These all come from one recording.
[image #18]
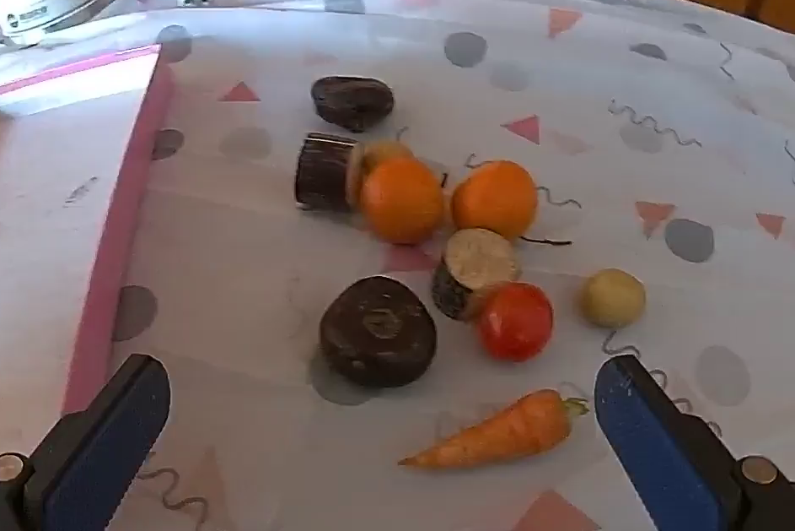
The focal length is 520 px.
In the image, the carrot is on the right.
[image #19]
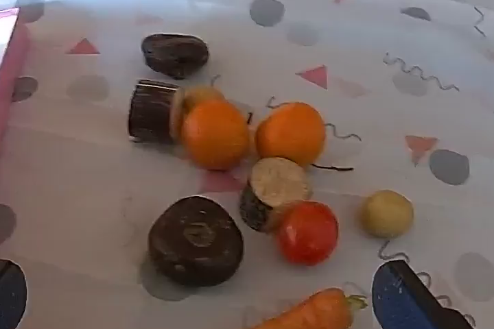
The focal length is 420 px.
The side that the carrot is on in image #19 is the right.
